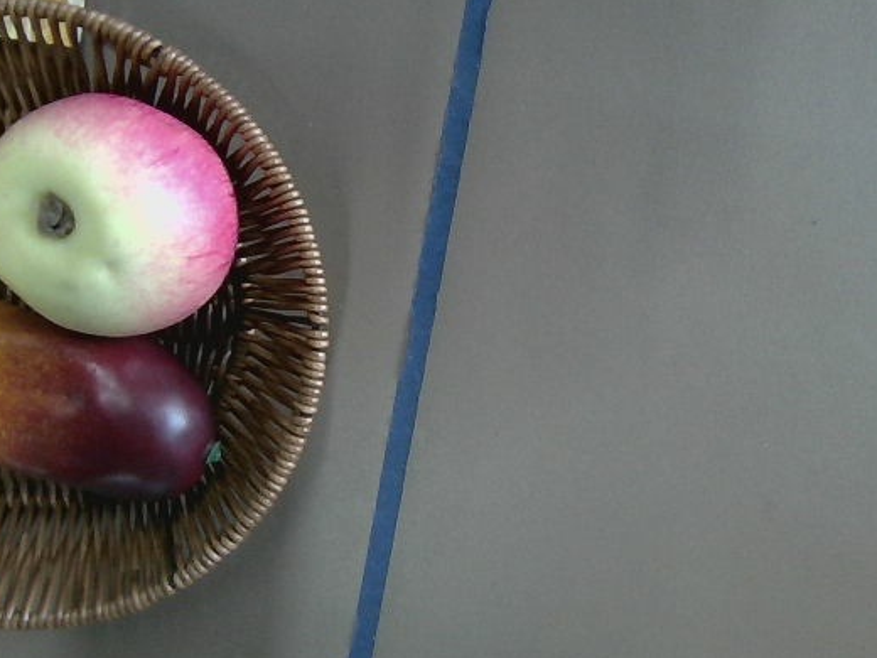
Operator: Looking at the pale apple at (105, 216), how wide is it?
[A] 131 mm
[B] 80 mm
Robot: [B]
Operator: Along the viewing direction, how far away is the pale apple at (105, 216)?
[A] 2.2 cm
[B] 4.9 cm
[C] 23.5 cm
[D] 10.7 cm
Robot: [C]
